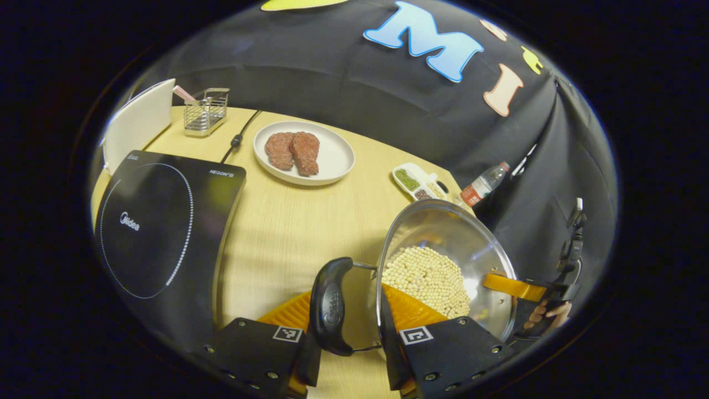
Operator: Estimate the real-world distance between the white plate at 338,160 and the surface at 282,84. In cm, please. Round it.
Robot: 34 centimeters
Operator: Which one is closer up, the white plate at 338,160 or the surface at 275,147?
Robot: the surface at 275,147
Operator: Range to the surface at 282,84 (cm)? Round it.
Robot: 38 centimeters
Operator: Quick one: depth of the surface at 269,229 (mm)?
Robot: 231 millimeters
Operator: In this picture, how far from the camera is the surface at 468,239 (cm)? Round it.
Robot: 24 centimeters
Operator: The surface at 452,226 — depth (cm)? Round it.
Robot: 24 centimeters
